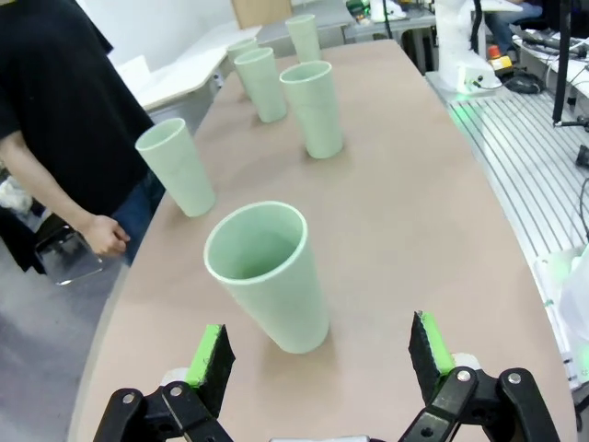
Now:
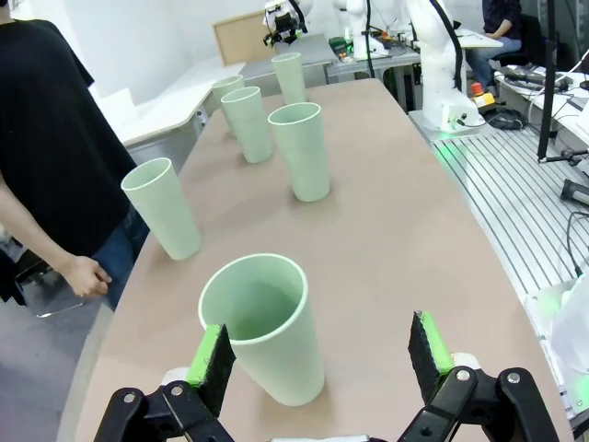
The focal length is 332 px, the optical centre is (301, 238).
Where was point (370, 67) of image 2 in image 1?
[388, 29]
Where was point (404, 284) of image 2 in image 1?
[412, 239]
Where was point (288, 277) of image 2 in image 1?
[290, 223]
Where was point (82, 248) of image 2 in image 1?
[101, 207]
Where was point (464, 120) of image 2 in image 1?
[480, 82]
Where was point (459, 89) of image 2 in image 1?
[476, 51]
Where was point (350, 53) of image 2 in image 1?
[367, 16]
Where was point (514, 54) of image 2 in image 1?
[535, 20]
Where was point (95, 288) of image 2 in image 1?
[113, 246]
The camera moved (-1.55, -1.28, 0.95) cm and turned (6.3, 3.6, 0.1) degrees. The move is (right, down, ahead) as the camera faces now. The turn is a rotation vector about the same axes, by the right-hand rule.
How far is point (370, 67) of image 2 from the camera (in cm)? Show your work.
Match in image 1: (388, 29)
Lens distortion: too large to triangulate
Estimated depth ≈ 188.8 cm
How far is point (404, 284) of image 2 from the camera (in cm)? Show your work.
Match in image 1: (412, 239)
Lens distortion: small
With the camera's turn undone = (412, 239) rotated by (-6.3, -3.6, -0.1) degrees = (390, 275)
Shift in x = 390 - 404 = -14 px
Pixels from centre = 390 - 301 = 89 px
Depth = (focal length × move right - pixels from centre × move ahead) / shift = (332 × (-1.55) - 89 × 0.95) / (-14) = (-514.6 - 84.55) / (-14) = -599.15 / (-14) = 42.8 cm
